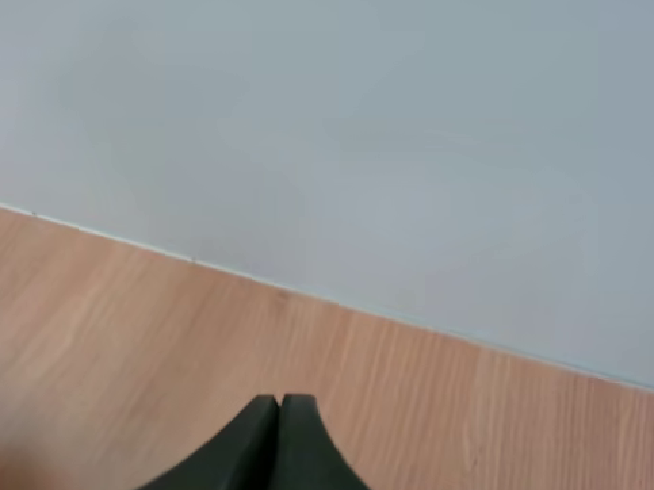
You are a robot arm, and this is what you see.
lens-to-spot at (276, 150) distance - 0.270 meters
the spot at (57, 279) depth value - 0.366 meters
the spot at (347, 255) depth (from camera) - 0.310 meters
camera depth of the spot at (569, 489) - 0.261 meters
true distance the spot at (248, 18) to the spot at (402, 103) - 0.072 meters
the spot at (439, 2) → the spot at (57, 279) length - 0.308 meters
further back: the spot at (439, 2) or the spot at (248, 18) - the spot at (248, 18)
